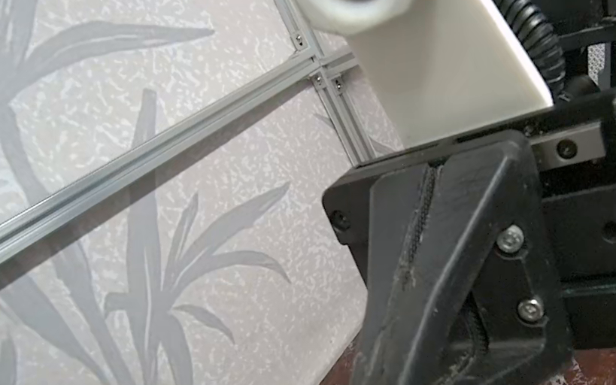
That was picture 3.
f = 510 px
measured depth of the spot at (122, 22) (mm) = 724
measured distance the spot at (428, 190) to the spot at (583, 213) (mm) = 47
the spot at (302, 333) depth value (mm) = 811
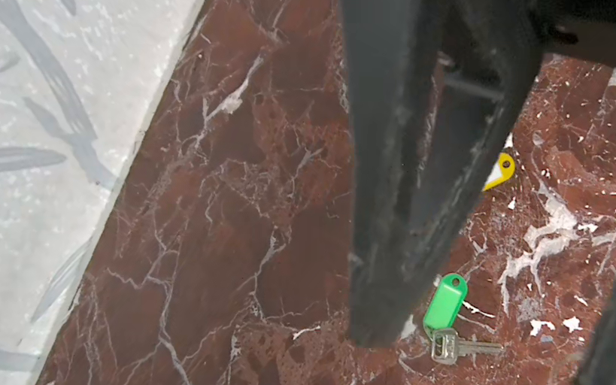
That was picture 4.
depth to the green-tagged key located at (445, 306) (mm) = 364
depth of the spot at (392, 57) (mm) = 81
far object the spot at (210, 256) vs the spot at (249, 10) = spot at (249, 10)
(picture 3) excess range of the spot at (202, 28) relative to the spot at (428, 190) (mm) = 653
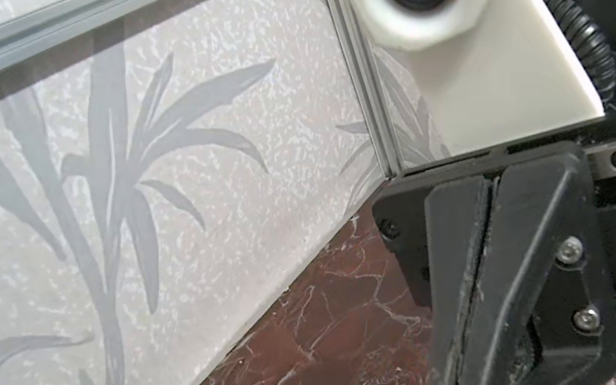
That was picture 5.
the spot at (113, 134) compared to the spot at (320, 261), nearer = spot at (113, 134)
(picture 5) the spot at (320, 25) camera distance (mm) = 839
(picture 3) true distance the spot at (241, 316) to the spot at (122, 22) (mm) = 384
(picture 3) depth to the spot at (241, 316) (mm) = 752
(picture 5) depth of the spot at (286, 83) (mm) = 799
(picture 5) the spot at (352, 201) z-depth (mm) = 877
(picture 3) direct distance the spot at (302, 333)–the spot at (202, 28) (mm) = 442
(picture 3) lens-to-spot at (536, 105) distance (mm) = 145
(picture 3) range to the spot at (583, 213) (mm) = 135
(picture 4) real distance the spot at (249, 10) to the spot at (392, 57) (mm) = 540
